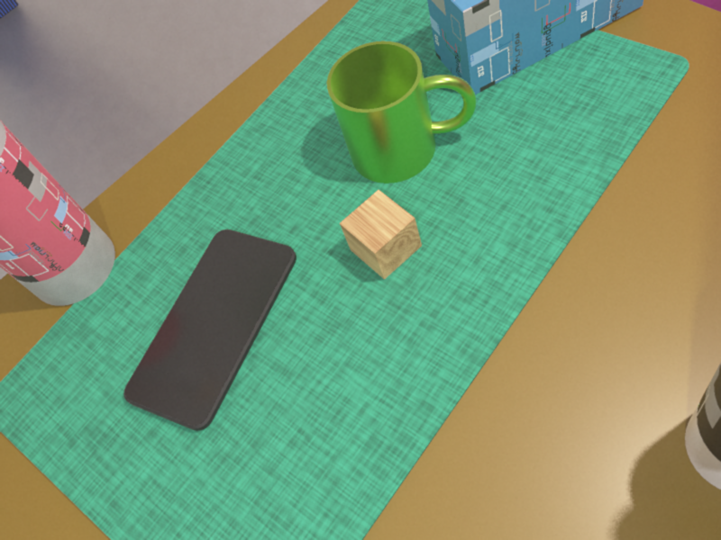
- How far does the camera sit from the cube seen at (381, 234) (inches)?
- The camera is 20.5 inches from the cube seen at (381, 234).
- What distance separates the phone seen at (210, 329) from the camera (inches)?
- Close to 21.5 inches.
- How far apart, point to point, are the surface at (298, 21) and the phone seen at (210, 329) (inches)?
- About 56.4 inches apart.
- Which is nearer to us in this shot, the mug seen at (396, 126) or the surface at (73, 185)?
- The mug seen at (396, 126) is closer.
